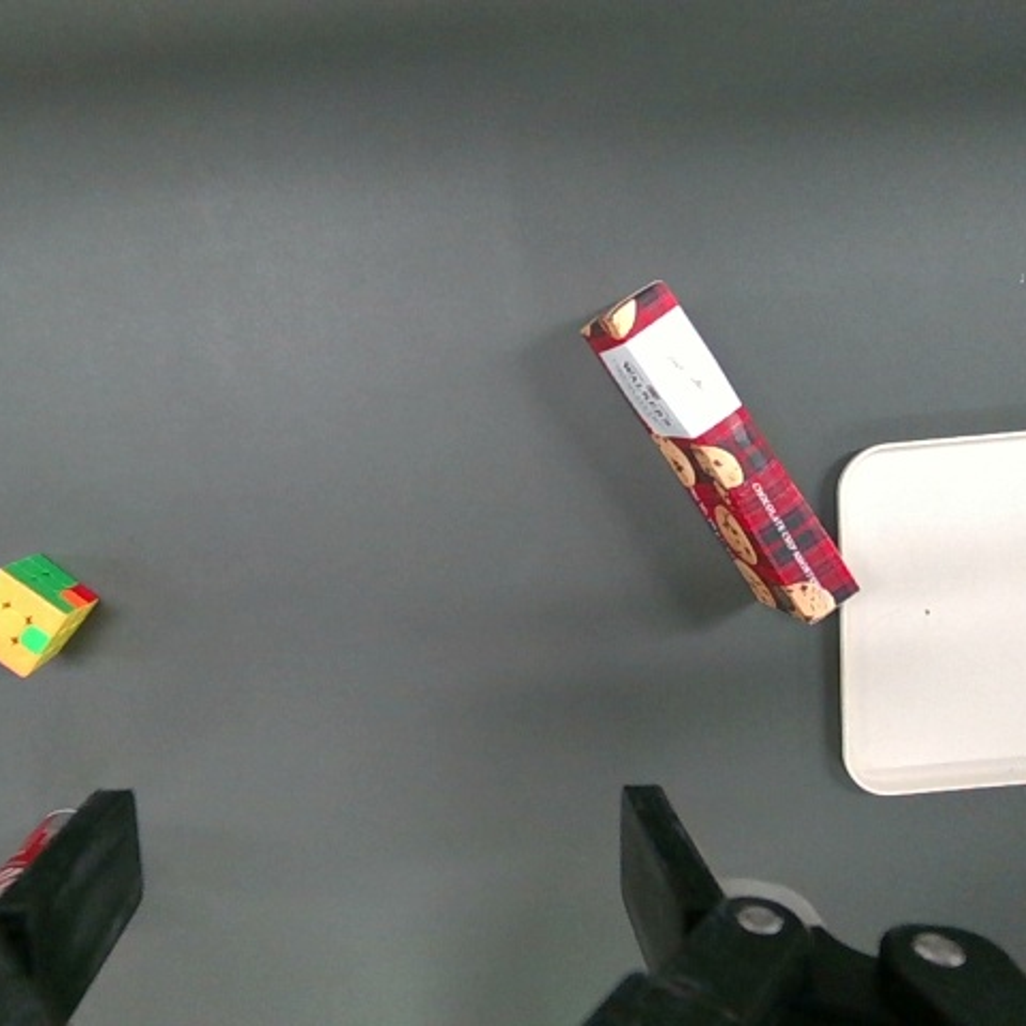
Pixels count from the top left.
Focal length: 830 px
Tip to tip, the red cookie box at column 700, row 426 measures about 236 millimeters.
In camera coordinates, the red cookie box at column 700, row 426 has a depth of 510 millimeters.
